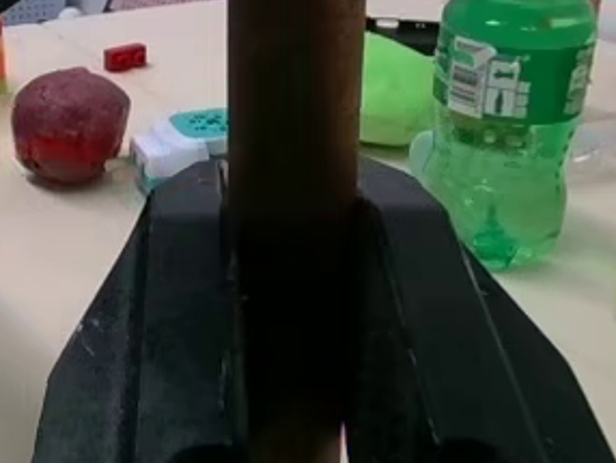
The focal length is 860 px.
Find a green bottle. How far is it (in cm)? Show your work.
Pixel: (515, 48)
Edge pixels: (438, 60), (587, 85)
Span in the image = sqrt((587 - 438)^2 + (85 - 60)^2) = 151 px
Real span ≈ 5.8 cm
Distance = focal length * real span / span in the image = 860 * 5.8 / 151 = 33.0 cm
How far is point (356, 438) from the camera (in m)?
0.07
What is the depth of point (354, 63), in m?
0.08
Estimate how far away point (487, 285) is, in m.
0.07
